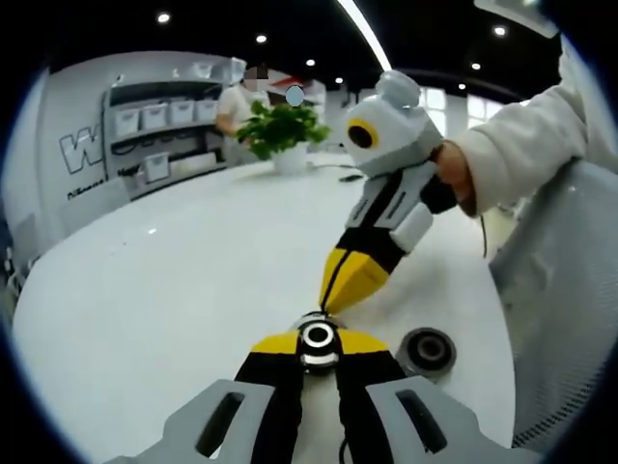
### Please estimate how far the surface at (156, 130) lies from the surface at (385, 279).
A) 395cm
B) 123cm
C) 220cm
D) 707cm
C)

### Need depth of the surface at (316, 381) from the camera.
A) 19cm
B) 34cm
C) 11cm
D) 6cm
C)

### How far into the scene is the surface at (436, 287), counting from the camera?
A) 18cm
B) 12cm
A)

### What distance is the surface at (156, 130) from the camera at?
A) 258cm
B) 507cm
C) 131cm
C)

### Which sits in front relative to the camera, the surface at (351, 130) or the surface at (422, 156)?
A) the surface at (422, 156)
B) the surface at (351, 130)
A)

